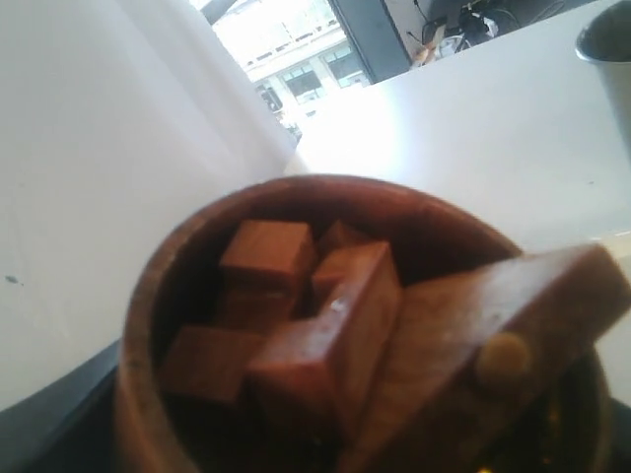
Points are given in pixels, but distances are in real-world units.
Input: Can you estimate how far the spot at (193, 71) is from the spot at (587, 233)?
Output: Looks like 49.8 centimetres.
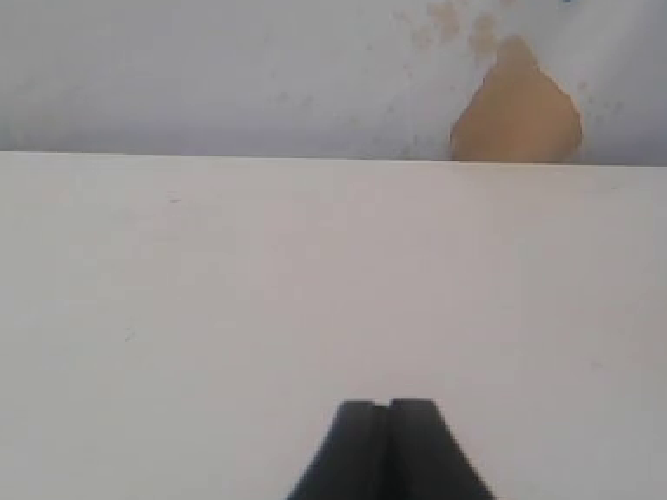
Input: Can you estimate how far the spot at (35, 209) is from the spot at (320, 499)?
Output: Looks like 62.6 centimetres.
